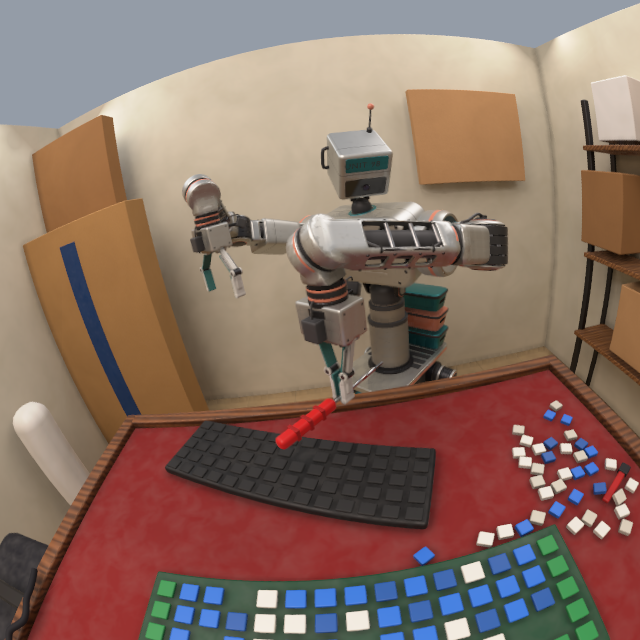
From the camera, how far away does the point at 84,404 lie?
1.674 m

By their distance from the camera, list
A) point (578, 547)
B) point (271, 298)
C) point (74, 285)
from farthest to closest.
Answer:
point (271, 298), point (74, 285), point (578, 547)

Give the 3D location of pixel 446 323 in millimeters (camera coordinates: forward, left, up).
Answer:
(2069, -837, -23)

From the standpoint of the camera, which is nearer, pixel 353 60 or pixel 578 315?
pixel 353 60

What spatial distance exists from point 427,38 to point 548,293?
1891 mm

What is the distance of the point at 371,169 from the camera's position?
910 millimetres

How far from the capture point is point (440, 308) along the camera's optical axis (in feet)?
4.388

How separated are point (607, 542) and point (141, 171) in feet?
8.017

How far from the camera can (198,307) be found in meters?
2.005

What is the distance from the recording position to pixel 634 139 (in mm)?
774

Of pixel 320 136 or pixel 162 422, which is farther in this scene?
pixel 320 136

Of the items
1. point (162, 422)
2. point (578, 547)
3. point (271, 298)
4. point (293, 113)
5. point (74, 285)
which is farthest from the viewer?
point (271, 298)

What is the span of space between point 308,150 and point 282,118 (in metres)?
0.240

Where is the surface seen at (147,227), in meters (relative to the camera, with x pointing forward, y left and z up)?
(1.437, 0.857, 0.460)

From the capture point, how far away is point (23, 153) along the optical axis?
1198mm

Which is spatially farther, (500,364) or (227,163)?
(500,364)

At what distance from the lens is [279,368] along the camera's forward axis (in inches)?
86.03

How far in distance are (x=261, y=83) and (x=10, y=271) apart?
5.632 feet

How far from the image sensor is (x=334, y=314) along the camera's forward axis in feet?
1.541

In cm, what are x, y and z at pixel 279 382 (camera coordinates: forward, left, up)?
(223.0, 27.9, -43.1)

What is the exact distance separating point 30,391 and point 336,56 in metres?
2.476

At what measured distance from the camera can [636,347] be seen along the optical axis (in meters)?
1.001

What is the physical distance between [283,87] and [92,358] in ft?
6.093
